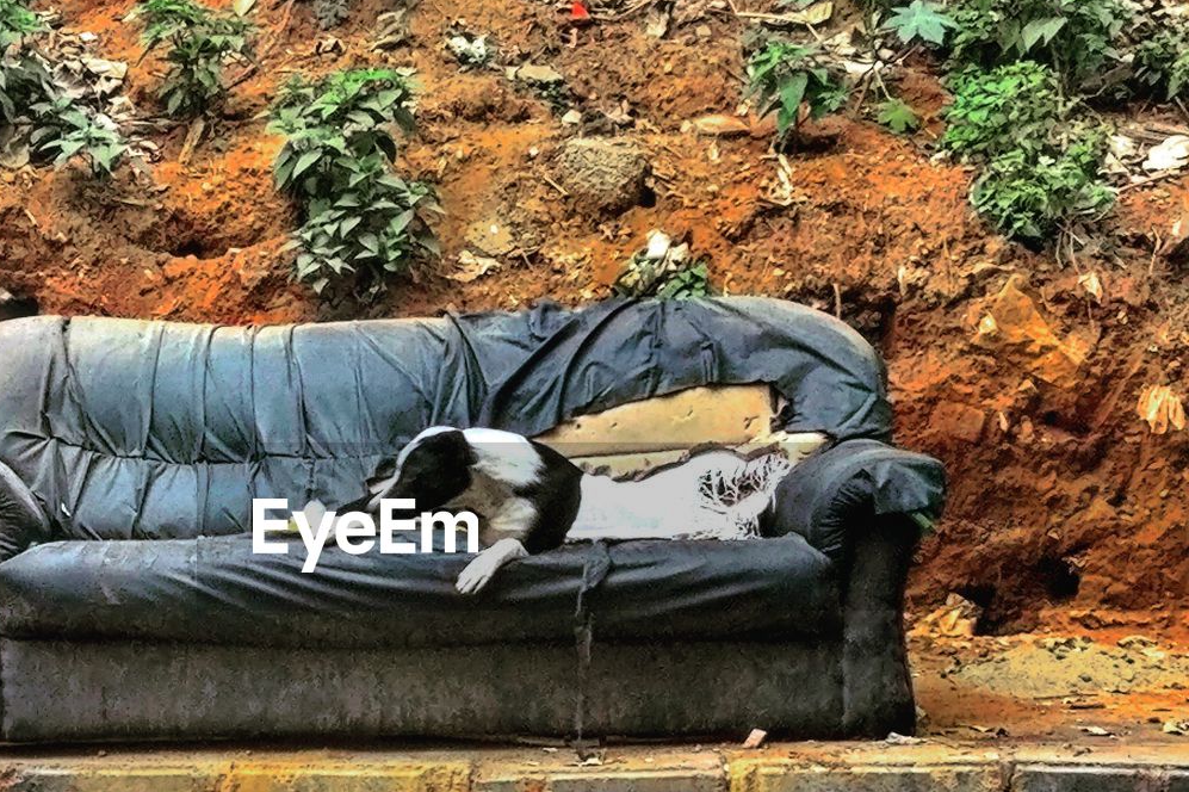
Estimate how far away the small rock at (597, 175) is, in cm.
857.8
